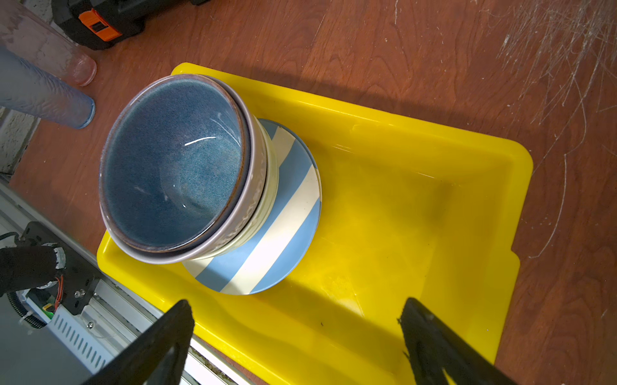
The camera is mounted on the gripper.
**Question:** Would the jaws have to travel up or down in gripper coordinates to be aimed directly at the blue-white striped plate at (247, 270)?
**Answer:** In the gripper's frame, pointing straight at the blue-white striped plate at (247, 270) requires the gripper to move down.

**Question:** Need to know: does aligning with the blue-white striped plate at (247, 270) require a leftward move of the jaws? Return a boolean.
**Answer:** True

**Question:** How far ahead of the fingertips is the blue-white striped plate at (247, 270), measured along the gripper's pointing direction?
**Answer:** The forward distance from the fingertips along the gripper's pointing direction to the blue-white striped plate at (247, 270) is 12.5 cm.

